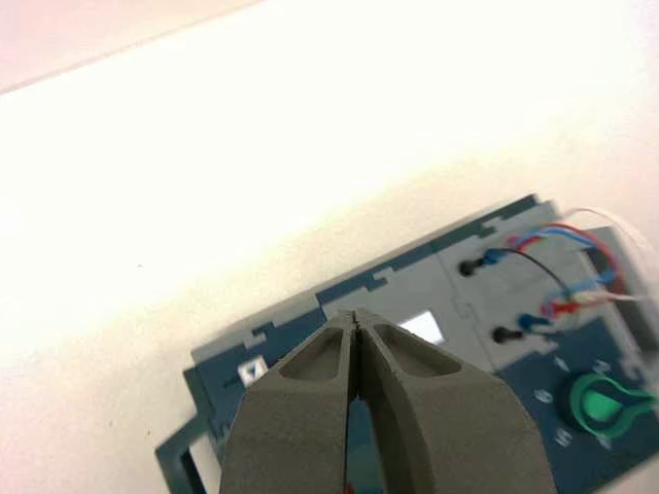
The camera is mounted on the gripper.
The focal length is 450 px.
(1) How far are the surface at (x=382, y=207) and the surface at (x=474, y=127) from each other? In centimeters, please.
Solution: Roughly 13.8 centimeters in a straight line.
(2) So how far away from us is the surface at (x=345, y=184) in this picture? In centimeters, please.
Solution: 44.9 centimeters.
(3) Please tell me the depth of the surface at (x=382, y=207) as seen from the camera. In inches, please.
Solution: Its depth is about 17.6 inches.
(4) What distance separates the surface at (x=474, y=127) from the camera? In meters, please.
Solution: Its depth is about 0.477 meters.
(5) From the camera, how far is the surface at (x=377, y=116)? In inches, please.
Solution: Maybe 18.5 inches.
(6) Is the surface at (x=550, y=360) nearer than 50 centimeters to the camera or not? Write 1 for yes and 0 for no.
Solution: 1
